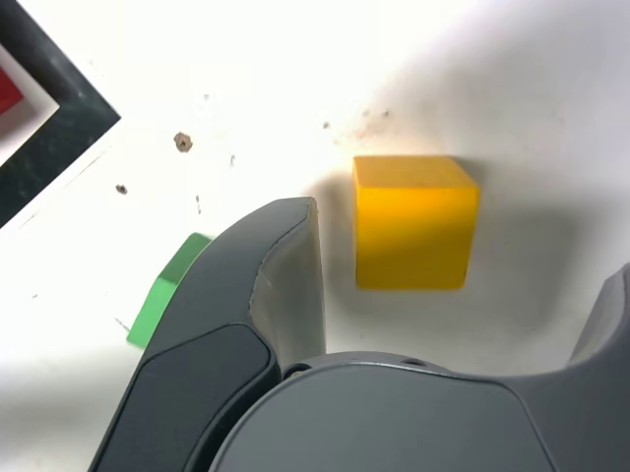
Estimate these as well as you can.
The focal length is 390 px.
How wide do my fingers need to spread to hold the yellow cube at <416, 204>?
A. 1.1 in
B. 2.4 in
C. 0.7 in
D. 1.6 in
D.
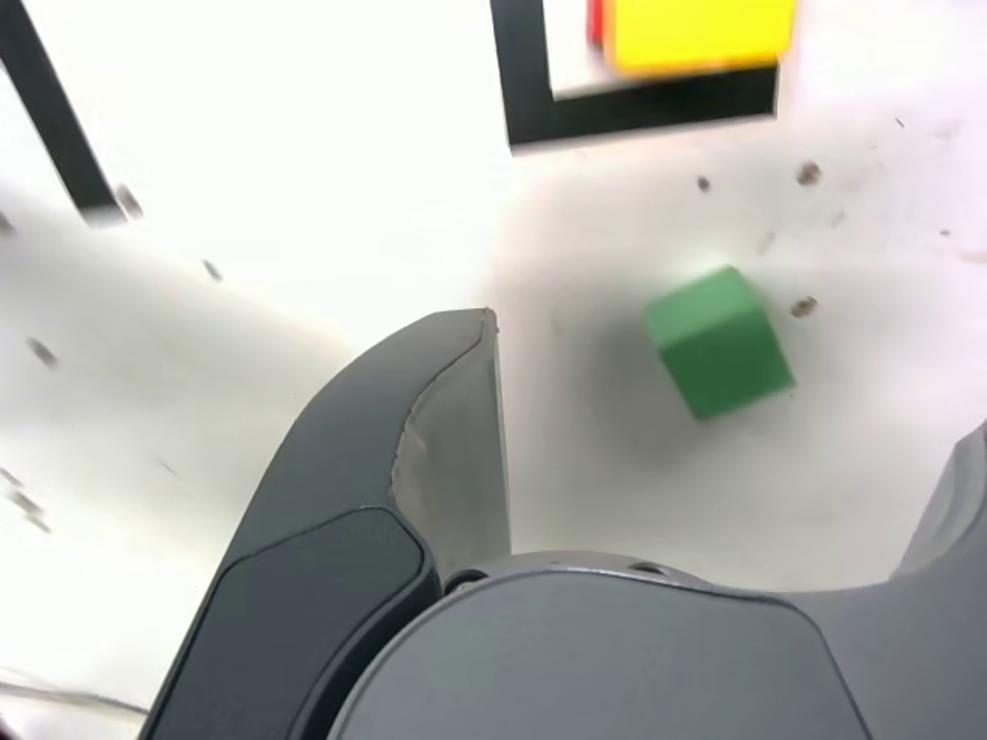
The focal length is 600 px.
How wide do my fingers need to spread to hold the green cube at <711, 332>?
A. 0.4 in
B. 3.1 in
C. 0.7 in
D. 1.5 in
D.
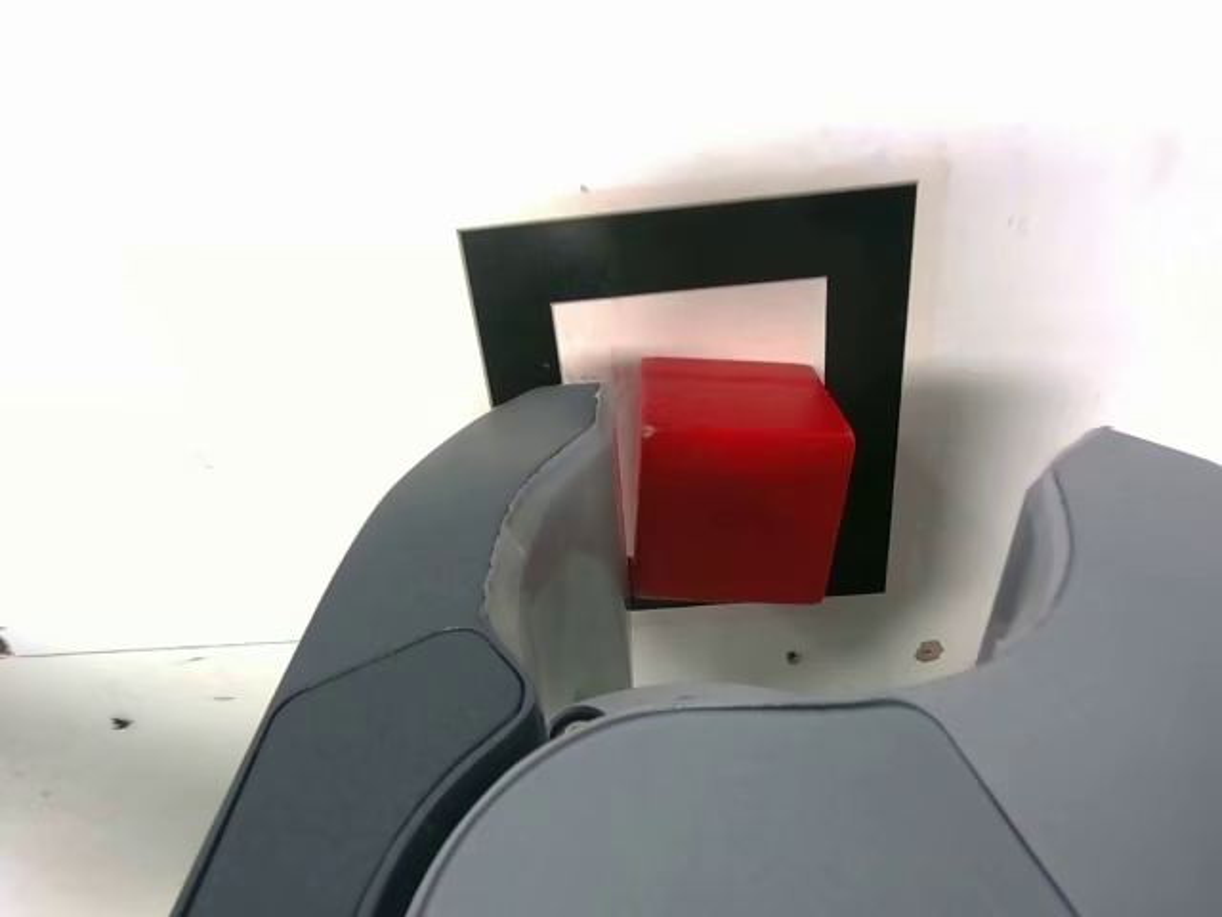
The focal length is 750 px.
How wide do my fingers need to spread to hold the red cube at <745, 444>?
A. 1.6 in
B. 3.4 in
A.
